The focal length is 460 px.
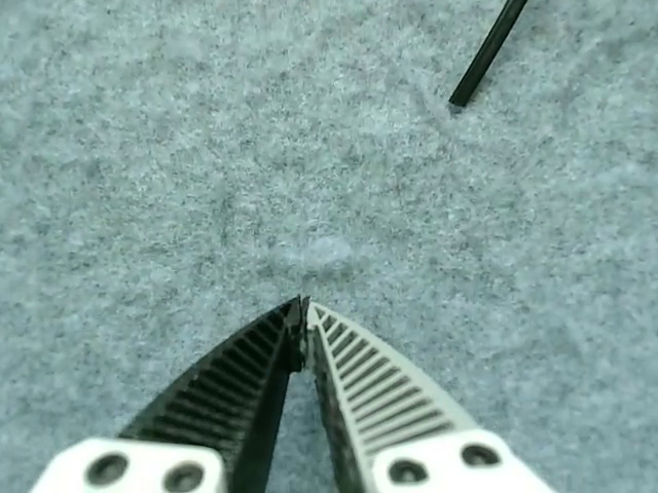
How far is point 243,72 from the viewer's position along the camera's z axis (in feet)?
0.47

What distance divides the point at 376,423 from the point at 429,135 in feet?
0.29

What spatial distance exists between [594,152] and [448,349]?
0.07 m

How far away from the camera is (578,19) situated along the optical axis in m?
0.14

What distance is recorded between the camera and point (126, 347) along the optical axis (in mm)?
135

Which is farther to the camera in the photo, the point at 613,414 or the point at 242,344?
the point at 613,414

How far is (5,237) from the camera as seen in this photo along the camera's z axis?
13.8 cm

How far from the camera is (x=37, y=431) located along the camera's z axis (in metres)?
0.13

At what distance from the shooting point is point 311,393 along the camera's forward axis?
0.439ft

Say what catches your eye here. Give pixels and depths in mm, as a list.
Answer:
- desk [207, 153]: 140 mm

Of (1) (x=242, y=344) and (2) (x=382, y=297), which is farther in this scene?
(2) (x=382, y=297)

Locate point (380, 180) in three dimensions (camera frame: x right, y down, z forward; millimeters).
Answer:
(15, -20, 138)

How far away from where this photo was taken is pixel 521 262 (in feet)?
0.45

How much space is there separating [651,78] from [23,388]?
0.21 meters

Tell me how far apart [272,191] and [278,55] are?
0.04 meters

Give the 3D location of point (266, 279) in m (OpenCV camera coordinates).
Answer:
(-0.018, 0.010, 0.136)

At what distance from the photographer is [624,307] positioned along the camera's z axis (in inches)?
5.31
